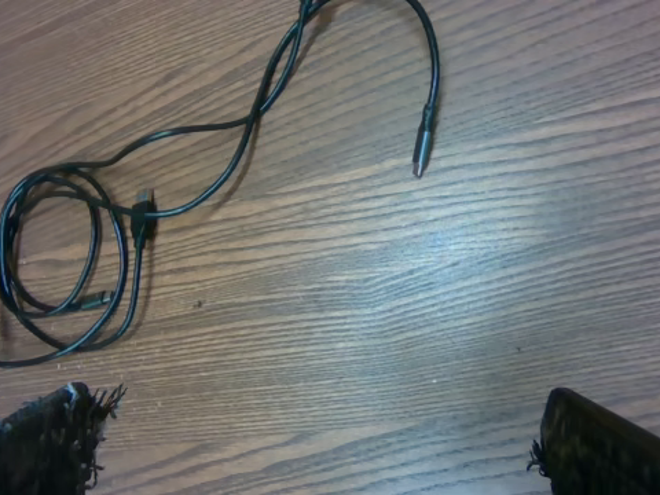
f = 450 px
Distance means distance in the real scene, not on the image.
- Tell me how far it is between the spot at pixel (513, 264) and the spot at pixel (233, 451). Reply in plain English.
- Roughly 21.9 cm in a straight line.
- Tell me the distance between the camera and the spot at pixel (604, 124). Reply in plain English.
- 25.9 cm.
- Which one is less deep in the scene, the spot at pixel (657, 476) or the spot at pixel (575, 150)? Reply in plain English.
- It's the spot at pixel (657, 476).
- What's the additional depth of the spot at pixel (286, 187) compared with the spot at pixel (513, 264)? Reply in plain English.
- 4.8 cm behind.
